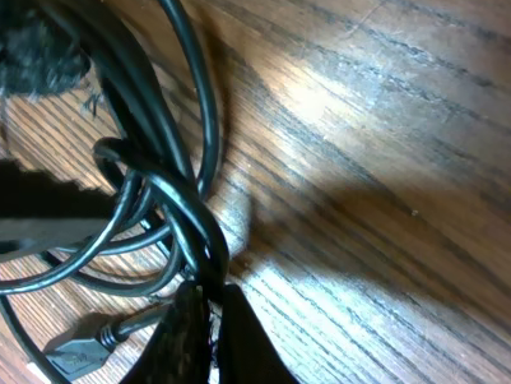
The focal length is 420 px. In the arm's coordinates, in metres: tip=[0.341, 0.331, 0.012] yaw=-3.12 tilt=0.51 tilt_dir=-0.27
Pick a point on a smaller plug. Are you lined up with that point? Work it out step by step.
Smaller plug: at (79, 350)
Going straight down, the gripper lands at: (253, 264)
Error right in the picture ~ -0.066 m
Error up in the picture ~ -0.055 m
Picture right, in the arm's axes = (cos(yaw), sin(yaw)) = (cos(-3.12), sin(-3.12)) = (-1.000, -0.022)
Picture up, in the arm's axes = (-sin(yaw), cos(yaw)) = (0.022, -1.000)
Move = error right * picture right + error up * picture up = -0.066 * (-1.000, -0.022) + (-0.055) * (0.022, -1.000) = (0.065, 0.056) m
New position = tip + move = (0.341, 0.331) + (0.065, 0.056) = (0.406, 0.387) m
Distance to move = sqrt(0.065**2 + 0.056**2) = 0.086 m
Lined up (within 0.02 m)? 0.086 >= 0.02, so no
